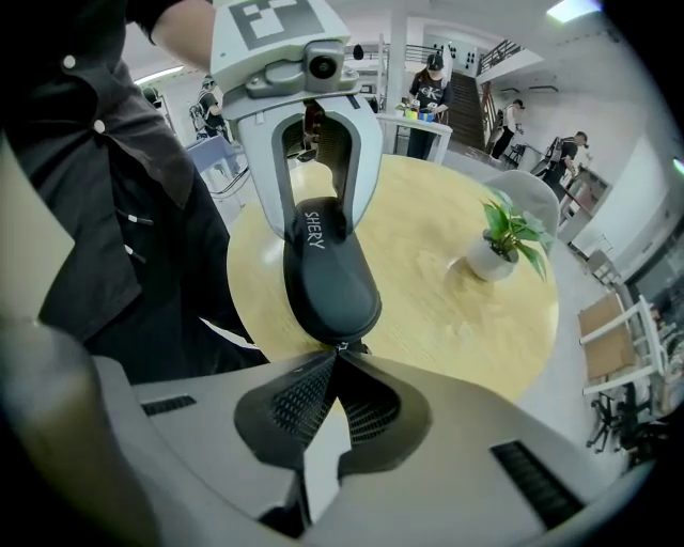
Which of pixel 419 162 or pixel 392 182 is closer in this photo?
pixel 392 182

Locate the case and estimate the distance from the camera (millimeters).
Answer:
(329,280), 106 millimeters

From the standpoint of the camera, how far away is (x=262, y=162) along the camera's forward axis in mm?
94

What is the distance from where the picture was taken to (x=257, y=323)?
144mm

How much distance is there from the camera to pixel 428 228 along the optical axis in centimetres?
22.2

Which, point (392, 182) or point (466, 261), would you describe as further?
point (392, 182)

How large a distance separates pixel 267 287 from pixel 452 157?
364.4cm

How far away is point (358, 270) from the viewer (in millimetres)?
114

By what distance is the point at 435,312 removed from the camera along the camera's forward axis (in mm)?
147

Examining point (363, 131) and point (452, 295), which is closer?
point (363, 131)

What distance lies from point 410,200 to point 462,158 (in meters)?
3.412

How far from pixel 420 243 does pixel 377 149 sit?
13.8 cm

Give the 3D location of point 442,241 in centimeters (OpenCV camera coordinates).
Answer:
(14.5, -4.2, 20.5)

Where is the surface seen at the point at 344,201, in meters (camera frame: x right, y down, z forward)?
(0.003, -0.052, 0.112)

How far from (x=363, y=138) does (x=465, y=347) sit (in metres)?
0.202

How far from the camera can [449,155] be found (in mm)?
2245

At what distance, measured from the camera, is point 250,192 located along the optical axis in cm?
189.7

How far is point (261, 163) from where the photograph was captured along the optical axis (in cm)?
9.4
